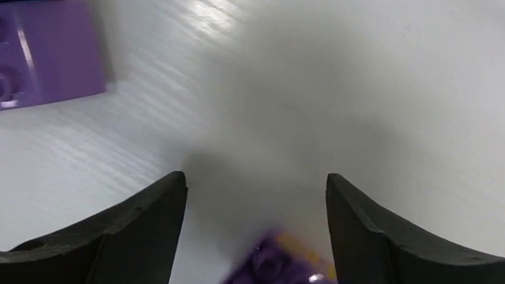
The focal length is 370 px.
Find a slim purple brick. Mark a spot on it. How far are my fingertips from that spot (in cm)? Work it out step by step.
Where the fingertips would meet: pixel (254, 181), depth ≈ 14.9 cm
Slim purple brick: pixel (31, 53), depth ≈ 10.8 cm
Forward = object depth - fingertip depth = 10.8 - 14.9 = -4.1 cm
Right of the fingertips ≈ -6.5 cm
Down from the fingertips ≈ -4.3 cm
Total distance = √(forward² + right² + down²) = √((-4.1)² + (-6.5)² + (-4.3)²) = 8.8 cm
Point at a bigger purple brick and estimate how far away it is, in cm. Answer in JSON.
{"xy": [282, 282], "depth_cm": 15.3}
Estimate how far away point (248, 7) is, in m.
0.14
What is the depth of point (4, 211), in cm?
14.9
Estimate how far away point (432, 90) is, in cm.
14.8
